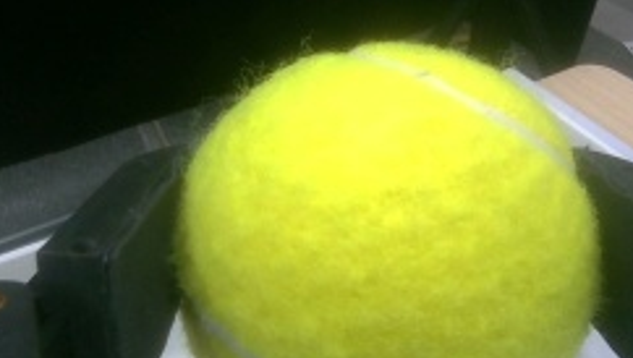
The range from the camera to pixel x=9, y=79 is 39.7 inches.
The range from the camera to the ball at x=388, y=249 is 2.7 inches.
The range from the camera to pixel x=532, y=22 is 53.7 inches.
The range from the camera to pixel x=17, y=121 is 42.3 inches.
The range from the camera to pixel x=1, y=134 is 42.3 inches.
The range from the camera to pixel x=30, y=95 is 41.1 inches.
